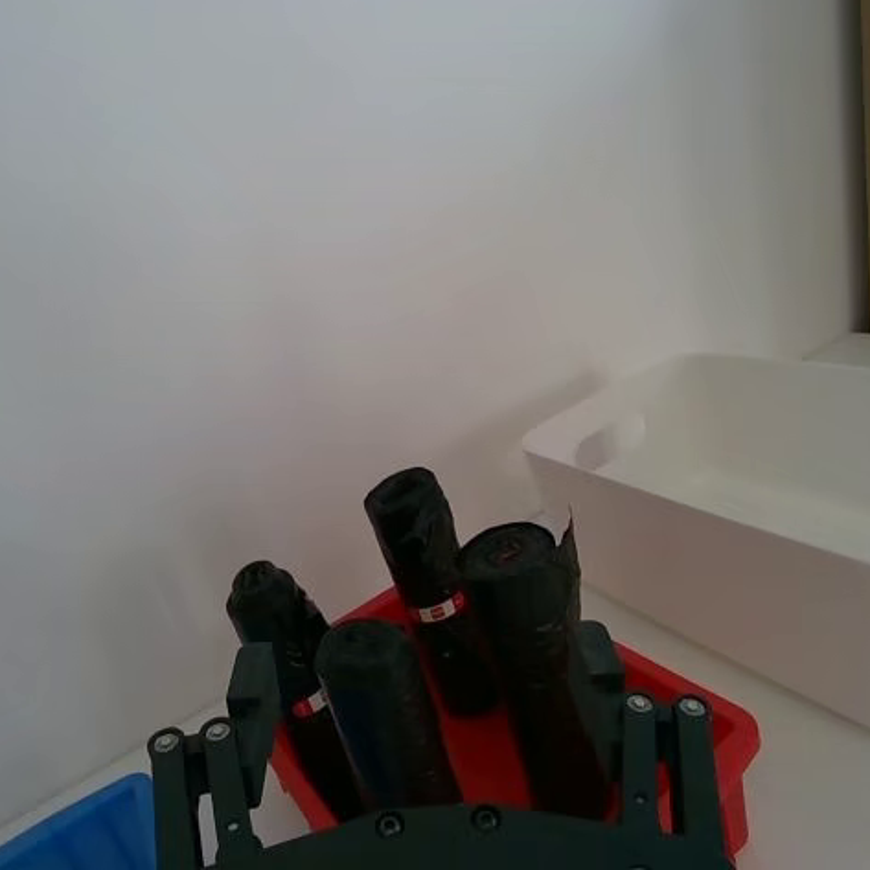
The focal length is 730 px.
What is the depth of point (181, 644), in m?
0.523
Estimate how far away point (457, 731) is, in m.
0.447
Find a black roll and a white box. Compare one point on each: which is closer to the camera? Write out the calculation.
Black roll: at (366, 663), depth ≈ 27.6 cm
White box: at (780, 510), depth ≈ 55.4 cm
Comparison: 27.6 < 55.4
Closer to the camera: black roll
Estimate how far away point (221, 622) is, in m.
0.535
